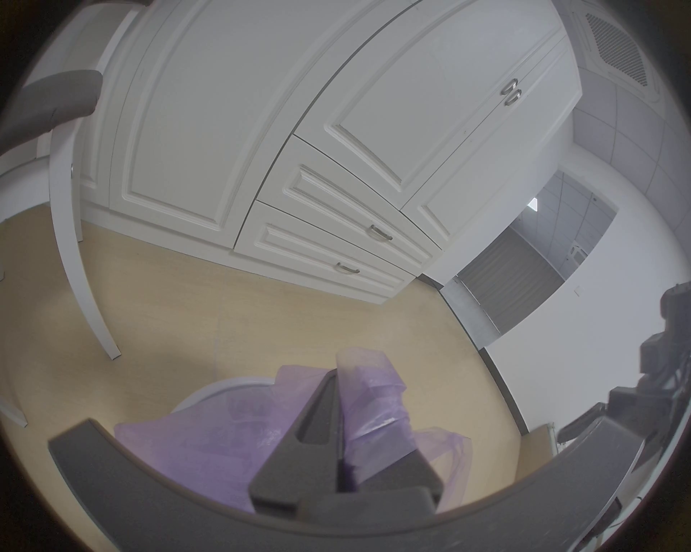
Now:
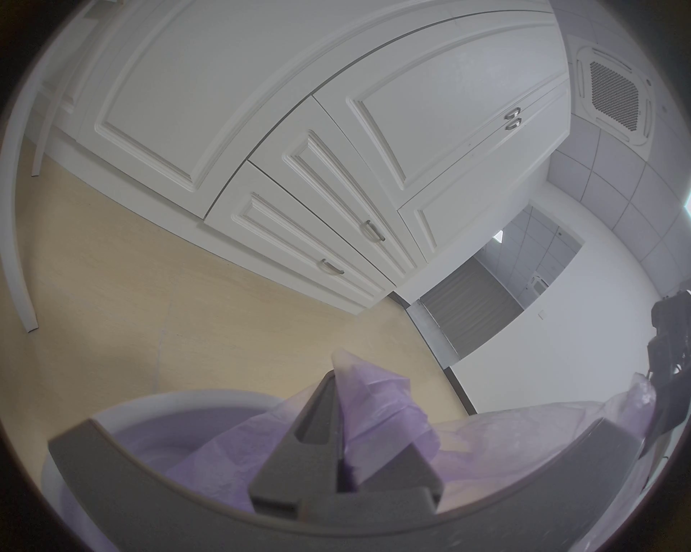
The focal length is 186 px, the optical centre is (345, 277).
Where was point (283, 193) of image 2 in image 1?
[291, 218]
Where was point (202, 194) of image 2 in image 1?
[228, 231]
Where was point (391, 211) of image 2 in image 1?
[394, 213]
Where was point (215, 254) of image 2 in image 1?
[248, 272]
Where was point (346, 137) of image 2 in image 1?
[333, 161]
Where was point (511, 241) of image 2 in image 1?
[547, 209]
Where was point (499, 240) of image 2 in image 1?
[534, 209]
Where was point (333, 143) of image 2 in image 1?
[323, 169]
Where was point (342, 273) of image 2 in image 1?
[358, 272]
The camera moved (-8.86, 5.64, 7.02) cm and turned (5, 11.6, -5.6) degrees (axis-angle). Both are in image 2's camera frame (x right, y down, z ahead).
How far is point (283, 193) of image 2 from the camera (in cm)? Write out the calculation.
Same point in image 1: (291, 218)
Lens distortion: too large to triangulate
Depth by eye ≈ 39.9 cm
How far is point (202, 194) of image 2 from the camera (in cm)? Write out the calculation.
Same point in image 1: (228, 231)
Lens distortion: too large to triangulate
Depth by eye ≈ 32.6 cm
